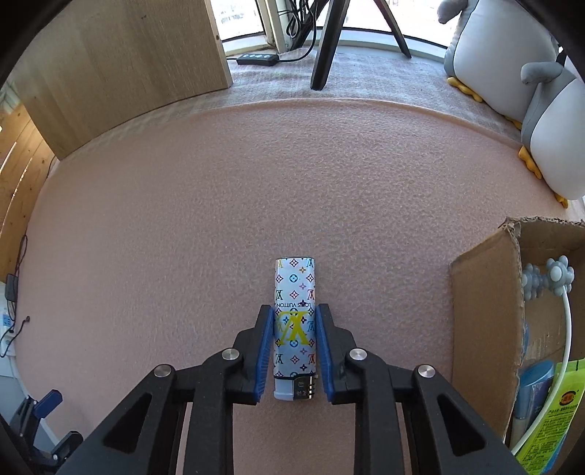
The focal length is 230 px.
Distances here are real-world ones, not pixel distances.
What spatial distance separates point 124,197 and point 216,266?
15.3cm

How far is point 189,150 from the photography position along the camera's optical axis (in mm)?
188

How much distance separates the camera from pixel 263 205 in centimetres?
15.4

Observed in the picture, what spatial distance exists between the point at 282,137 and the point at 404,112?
0.401 ft

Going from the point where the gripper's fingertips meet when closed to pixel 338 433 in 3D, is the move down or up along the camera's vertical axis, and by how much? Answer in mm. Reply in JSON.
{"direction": "down", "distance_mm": 72}

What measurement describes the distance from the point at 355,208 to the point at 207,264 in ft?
0.35

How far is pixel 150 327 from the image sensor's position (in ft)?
0.46

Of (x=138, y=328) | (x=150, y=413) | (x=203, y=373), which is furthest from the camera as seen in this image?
(x=138, y=328)

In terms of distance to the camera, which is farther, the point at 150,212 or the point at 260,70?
the point at 260,70

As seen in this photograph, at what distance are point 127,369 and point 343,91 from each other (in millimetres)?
332

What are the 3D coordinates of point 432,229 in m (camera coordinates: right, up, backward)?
(0.094, 0.016, -0.132)

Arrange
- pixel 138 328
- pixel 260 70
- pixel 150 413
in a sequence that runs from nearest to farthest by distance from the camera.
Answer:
pixel 150 413, pixel 138 328, pixel 260 70

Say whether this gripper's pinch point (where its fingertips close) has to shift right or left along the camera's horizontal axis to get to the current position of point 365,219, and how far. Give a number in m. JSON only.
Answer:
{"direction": "right", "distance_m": 0.045}

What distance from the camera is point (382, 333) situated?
0.388 feet

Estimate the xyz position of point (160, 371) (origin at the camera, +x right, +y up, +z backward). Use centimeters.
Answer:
(-4.8, -4.3, -6.4)

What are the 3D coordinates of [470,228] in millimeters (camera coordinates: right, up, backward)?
(128, 18, -127)

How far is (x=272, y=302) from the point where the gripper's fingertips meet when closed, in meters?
0.02

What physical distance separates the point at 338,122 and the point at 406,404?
7.96 inches

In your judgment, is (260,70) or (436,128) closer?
(436,128)

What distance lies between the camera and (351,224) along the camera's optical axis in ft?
0.46

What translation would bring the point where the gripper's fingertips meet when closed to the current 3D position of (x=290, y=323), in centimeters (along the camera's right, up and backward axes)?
(-0.3, 0.0, 1.5)

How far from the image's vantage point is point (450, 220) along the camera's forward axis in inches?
5.16

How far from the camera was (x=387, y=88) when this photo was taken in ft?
0.61

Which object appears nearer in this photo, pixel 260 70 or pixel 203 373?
pixel 203 373

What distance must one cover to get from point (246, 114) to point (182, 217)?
12.2cm

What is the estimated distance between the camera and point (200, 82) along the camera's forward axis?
0.684ft

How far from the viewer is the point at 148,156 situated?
0.20m
